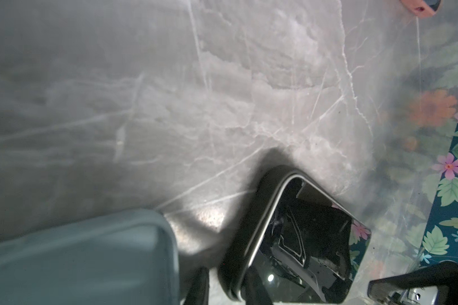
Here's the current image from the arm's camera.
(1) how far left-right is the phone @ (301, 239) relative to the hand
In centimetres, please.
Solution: Right 5 centimeters.
